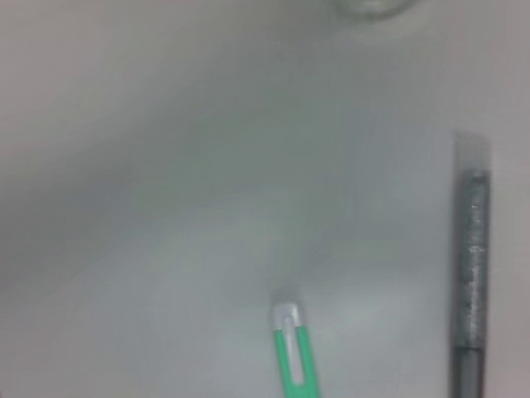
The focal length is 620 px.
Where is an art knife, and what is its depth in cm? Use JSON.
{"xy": [301, 390], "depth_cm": 28.5}
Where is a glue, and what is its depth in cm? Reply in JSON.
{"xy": [470, 286], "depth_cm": 28.0}
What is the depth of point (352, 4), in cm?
32.9
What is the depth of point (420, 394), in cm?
28.2
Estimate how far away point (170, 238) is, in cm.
31.3
